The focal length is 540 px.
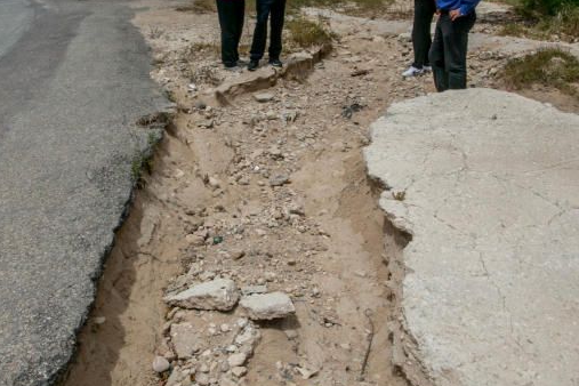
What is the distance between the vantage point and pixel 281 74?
239 inches

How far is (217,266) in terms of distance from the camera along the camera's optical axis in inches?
127

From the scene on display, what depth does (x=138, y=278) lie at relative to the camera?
9.61 feet

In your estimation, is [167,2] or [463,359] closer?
[463,359]

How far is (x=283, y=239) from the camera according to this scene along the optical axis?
3.52 meters

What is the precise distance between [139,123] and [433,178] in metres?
2.38

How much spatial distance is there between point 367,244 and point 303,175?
3.84 feet

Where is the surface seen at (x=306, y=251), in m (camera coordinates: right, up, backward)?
(0.10, -0.37, -3.40)

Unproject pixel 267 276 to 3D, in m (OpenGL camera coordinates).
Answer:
(-0.14, -0.49, -3.15)

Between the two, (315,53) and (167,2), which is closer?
(315,53)

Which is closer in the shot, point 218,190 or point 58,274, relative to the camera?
point 58,274

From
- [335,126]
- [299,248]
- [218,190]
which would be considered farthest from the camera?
[335,126]

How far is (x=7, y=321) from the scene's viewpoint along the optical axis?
2.22 metres

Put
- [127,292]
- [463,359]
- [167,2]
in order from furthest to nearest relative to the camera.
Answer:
[167,2] → [127,292] → [463,359]

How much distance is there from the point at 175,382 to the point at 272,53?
4469mm

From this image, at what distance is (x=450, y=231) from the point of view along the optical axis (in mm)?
2825

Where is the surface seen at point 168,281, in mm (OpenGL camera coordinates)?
(-701, -505, -3049)

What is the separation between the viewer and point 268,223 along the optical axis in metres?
3.68

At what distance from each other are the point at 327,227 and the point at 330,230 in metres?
0.04

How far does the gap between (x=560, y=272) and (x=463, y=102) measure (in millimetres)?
2140

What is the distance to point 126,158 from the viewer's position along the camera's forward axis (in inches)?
146

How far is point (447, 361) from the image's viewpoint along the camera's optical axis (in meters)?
2.15

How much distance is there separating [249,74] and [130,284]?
11.5 ft
